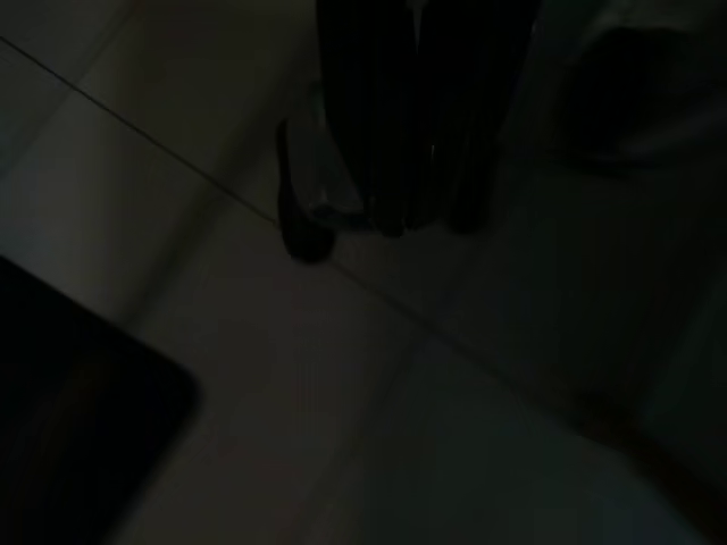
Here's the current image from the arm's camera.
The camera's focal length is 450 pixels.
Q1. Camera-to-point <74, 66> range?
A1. 0.635 meters

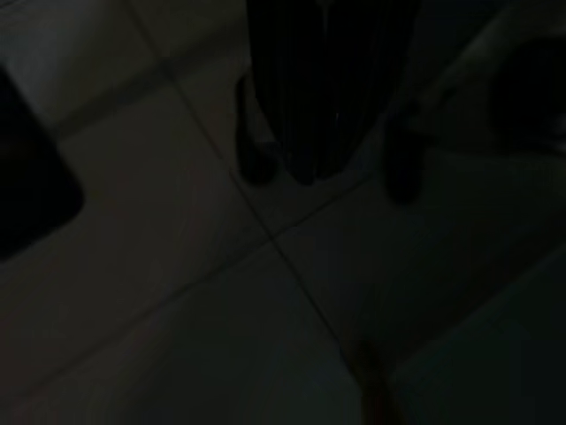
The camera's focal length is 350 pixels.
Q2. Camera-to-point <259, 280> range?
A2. 0.600 meters

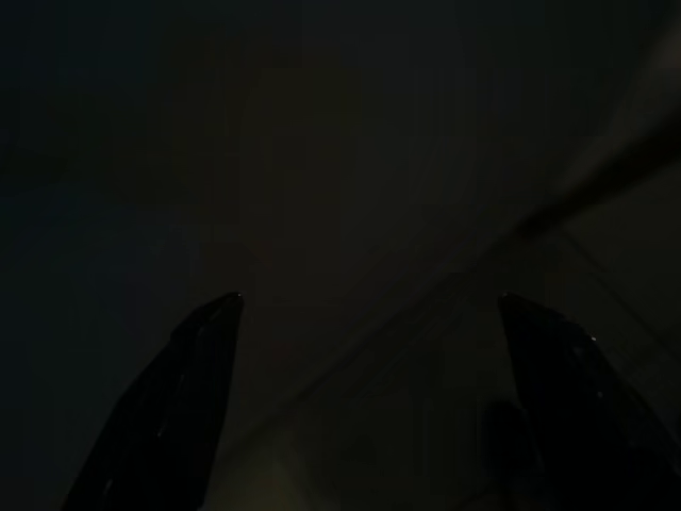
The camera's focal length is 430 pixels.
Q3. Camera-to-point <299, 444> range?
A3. 0.709 meters

